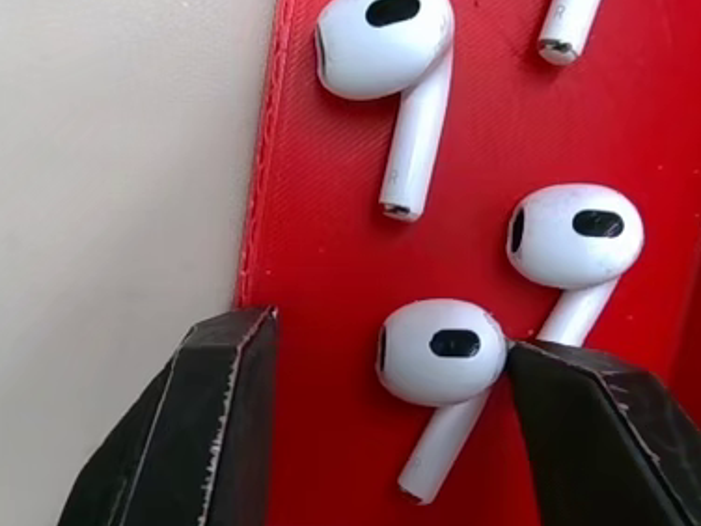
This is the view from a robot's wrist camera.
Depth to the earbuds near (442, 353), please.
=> roughly 0.097m
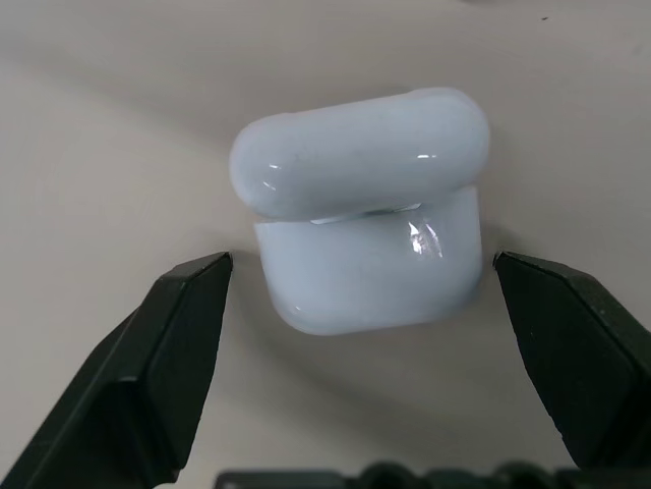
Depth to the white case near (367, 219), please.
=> roughly 0.085m
